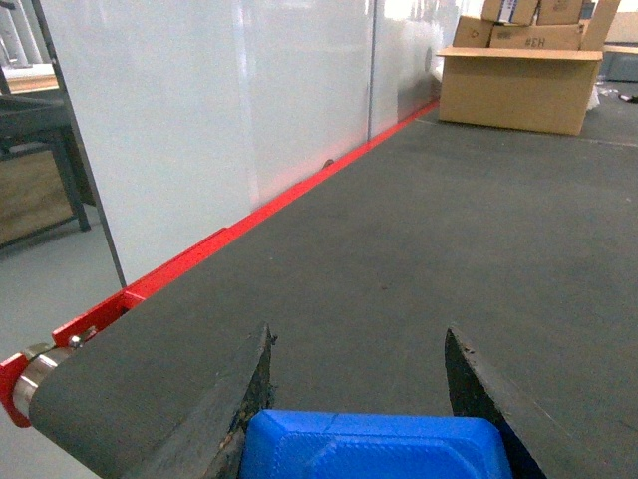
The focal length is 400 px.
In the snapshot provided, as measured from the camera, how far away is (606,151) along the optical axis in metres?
1.09

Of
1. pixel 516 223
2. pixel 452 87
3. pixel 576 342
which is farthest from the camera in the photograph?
pixel 452 87

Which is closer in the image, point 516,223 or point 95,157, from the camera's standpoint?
point 516,223

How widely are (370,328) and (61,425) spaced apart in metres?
0.33

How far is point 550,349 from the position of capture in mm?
433

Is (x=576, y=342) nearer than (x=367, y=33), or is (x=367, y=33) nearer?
(x=576, y=342)

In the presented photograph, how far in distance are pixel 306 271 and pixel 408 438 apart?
0.52 metres

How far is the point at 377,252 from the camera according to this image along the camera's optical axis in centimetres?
62.3

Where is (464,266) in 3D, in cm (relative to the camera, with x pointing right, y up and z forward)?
(20.0, -2.9, 58.5)

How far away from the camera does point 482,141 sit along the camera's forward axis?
1.18 meters

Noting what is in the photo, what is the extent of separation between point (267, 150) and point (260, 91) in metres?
0.11

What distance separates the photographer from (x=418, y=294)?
0.53 meters

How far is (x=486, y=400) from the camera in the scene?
0.249 ft

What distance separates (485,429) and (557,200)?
34.15 inches

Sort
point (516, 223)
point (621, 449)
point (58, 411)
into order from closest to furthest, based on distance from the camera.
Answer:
point (621, 449)
point (58, 411)
point (516, 223)

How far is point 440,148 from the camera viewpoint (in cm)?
111.9

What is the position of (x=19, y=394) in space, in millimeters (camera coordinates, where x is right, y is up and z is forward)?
(-332, -160, 428)

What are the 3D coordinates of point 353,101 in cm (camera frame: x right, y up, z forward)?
(7.0, 39.3, 107.8)

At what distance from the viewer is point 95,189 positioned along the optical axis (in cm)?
100.7

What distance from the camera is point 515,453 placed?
0.06 metres

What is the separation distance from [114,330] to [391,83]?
112.4 cm

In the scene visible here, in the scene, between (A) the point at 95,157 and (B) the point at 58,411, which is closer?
(B) the point at 58,411

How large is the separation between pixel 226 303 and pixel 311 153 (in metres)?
0.53
